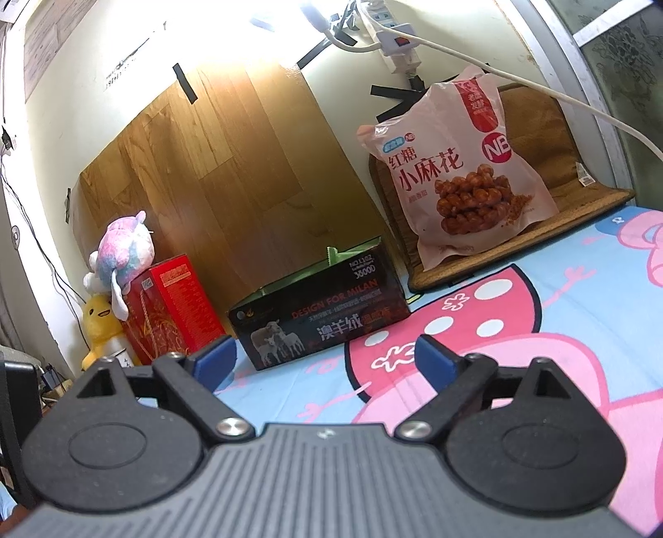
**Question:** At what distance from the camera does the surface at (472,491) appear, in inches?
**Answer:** 1.4 inches.

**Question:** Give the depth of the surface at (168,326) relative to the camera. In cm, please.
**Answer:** 48.3 centimetres.

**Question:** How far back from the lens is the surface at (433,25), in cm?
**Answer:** 38.8 centimetres.

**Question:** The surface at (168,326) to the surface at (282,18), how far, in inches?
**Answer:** 23.7 inches.

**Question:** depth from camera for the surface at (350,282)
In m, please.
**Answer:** 0.313 metres.

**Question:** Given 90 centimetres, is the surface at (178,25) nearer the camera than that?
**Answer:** Yep.

